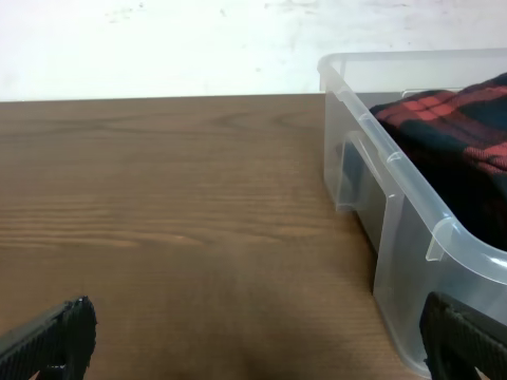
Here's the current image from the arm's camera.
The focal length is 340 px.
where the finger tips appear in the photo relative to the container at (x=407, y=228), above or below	below
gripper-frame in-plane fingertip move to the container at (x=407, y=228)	right: 9.4 cm / down: 3.8 cm
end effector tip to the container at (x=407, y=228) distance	14.5 cm
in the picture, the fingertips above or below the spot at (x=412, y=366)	above
